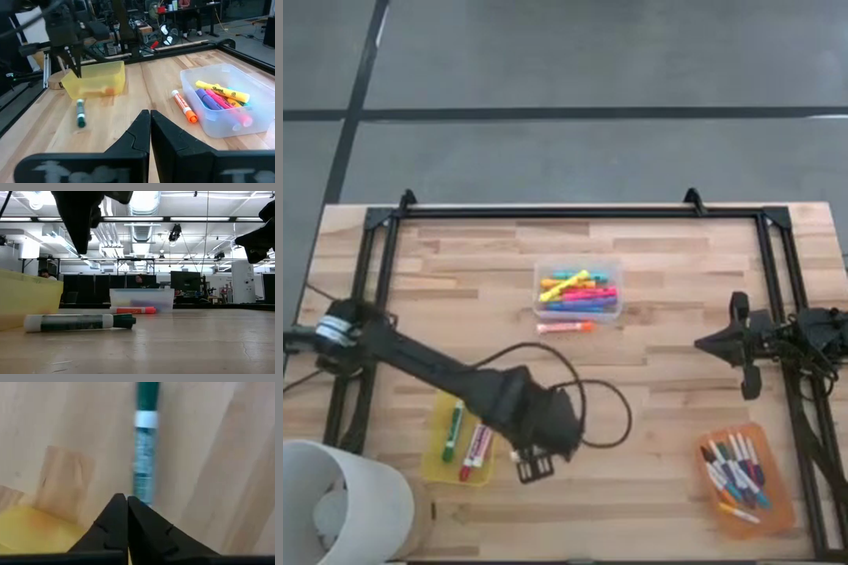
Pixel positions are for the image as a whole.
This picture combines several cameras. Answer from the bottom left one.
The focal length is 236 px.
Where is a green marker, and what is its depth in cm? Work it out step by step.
Position in the image: (145, 441)
Edge pixels: (135, 438), (157, 439)
Size in the image = sqrt((157 - 135)**2 + (439 - 438)**2) = 22 px
Physical size ~ 1.8 cm
Depth = focal length * physical size / size in the image = 236 * 1.8 / 22 = 19.3 cm
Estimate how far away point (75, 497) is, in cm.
21.4
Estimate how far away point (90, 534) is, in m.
0.068
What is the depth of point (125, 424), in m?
0.197
